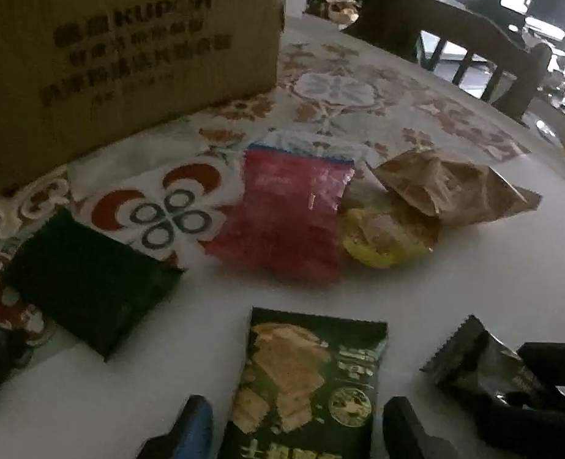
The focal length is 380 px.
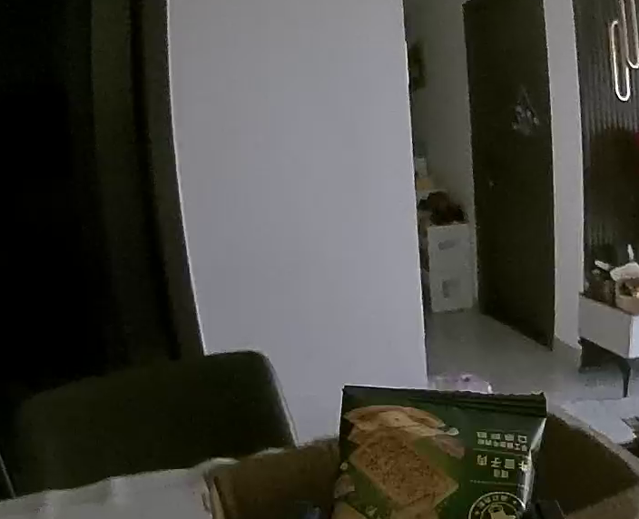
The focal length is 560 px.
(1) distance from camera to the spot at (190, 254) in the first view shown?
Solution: 16.7 centimetres
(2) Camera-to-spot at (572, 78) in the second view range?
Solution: 232.6 centimetres
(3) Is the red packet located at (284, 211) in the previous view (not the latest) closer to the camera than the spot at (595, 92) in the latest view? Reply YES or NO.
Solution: YES
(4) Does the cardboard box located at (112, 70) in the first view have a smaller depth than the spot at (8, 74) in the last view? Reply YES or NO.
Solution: YES
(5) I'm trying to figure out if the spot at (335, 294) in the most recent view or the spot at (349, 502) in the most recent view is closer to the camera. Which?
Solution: The spot at (349, 502) in the most recent view
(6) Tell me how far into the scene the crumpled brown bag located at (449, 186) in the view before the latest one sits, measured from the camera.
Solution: 16.6 centimetres
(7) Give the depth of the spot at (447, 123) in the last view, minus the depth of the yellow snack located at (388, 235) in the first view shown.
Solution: 362.2 centimetres
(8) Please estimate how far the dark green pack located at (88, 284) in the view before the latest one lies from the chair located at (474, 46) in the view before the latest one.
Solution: 58.1 centimetres
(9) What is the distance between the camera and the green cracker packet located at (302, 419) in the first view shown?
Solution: 10.4 centimetres
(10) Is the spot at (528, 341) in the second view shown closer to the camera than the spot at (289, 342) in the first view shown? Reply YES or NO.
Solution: NO
